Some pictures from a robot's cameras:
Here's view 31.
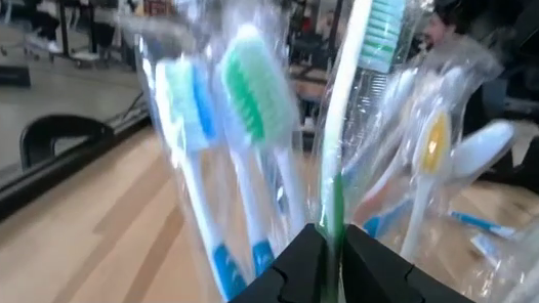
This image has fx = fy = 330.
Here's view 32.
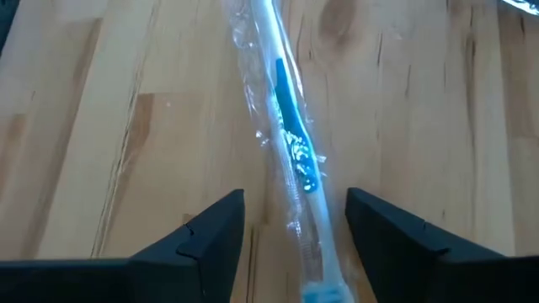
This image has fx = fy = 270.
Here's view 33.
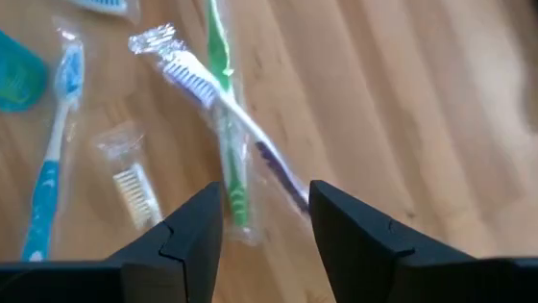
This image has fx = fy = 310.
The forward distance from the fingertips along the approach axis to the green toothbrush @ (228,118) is 7 centimeters.
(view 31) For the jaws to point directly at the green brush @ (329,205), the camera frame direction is up.
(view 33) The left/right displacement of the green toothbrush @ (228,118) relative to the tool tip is 2 centimeters left.
